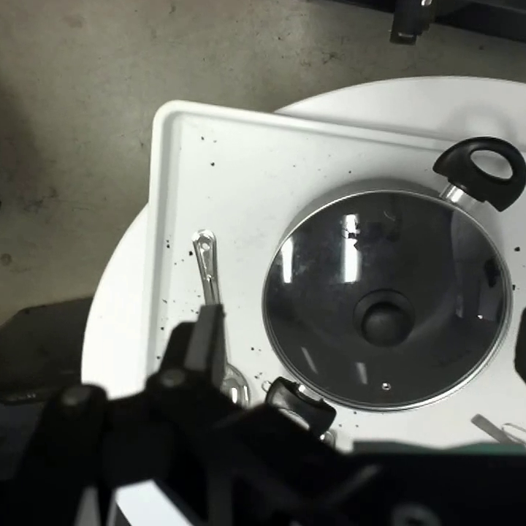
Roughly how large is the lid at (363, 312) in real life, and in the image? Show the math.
Real size ≈ 25.5 cm
Edge pixels: (282, 360), (488, 239)
Size in the image = √((488 − 282)² + (360 − 239)²) = 239 px
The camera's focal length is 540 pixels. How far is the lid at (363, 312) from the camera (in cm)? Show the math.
Distance from the camera = focal length × real size / size in the image = 540 × 25.5 / 239 = 57.6 cm
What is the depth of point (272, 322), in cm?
60.8
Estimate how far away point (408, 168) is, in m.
0.619
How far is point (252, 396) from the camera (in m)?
0.764
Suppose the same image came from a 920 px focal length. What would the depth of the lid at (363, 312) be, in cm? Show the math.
Distance from the camera = focal length × real size / size in the image = 920 × 25.5 / 239 = 98.2 cm
